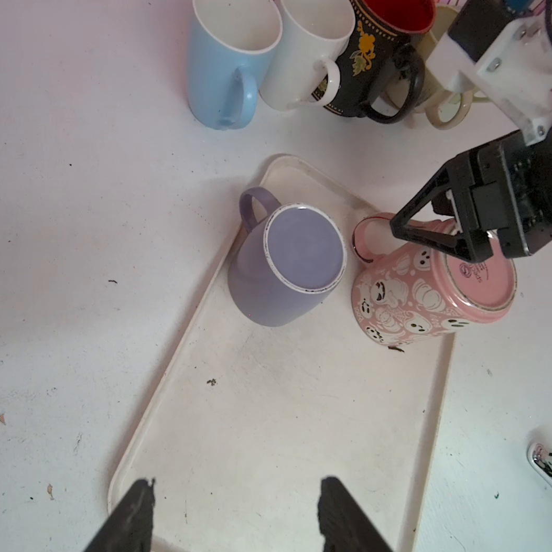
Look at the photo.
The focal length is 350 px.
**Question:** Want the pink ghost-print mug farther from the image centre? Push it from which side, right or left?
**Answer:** Left

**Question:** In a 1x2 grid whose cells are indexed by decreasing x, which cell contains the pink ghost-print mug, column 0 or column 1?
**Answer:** Column 0

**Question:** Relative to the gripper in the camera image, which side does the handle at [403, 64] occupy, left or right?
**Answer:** Right

